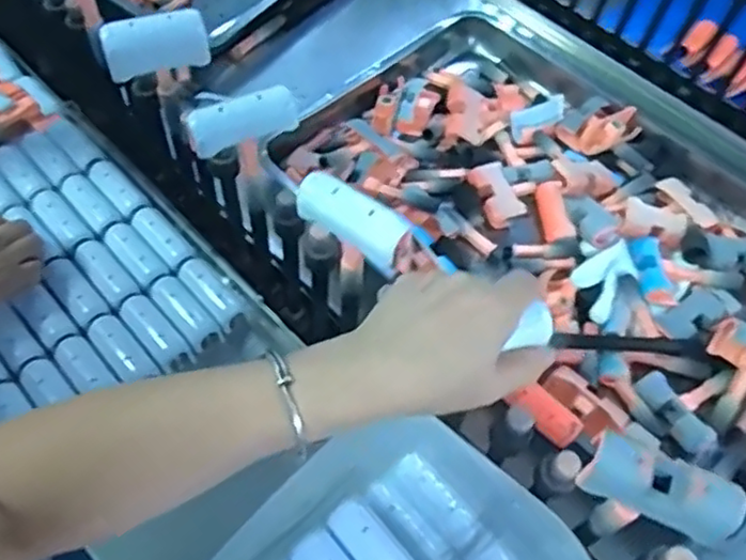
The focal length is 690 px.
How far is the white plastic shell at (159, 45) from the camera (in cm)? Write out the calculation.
Opposite edges: (99, 56), (208, 34)
Real size ≈ 8.6 cm
Size in the image = √((208 - 99)² + (56 - 34)²) = 111 px
Depth = focal length · real size / size in the image = 690 · 8.6 / 111 = 53.5 cm
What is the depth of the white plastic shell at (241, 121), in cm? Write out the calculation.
Opposite edges: (188, 139), (297, 102)
Real size ≈ 8.2 cm
Size in the image = √((297 - 188)² + (139 - 102)²) = 115 px
Depth = focal length · real size / size in the image = 690 · 8.2 / 115 = 49.2 cm
